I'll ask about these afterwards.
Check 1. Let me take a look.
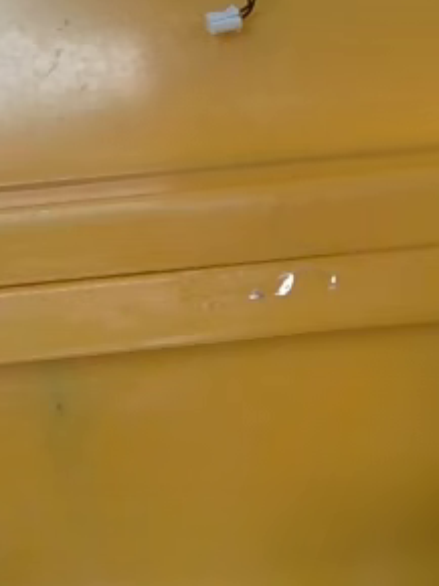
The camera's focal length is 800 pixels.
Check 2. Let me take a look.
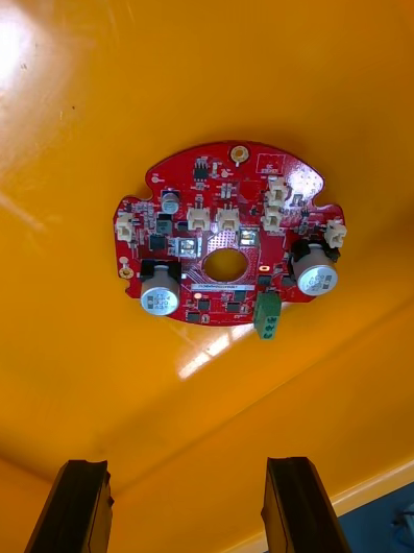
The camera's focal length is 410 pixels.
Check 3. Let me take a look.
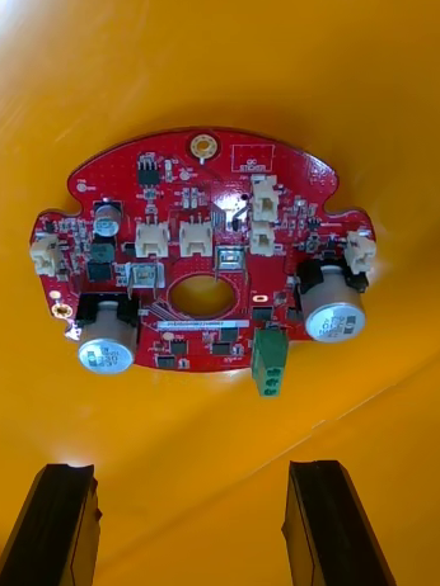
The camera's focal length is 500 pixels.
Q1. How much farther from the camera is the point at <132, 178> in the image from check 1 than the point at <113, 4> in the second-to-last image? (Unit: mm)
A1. 85 millimetres.

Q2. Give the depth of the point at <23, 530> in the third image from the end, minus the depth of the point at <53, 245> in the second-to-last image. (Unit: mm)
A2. 61 millimetres.

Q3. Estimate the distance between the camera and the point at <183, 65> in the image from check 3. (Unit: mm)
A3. 115 millimetres.

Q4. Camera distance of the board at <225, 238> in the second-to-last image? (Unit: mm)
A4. 166 millimetres.

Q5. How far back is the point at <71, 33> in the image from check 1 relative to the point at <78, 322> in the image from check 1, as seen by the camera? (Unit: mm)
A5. 55 millimetres.

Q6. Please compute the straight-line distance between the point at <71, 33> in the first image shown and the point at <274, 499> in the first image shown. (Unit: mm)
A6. 140 millimetres.

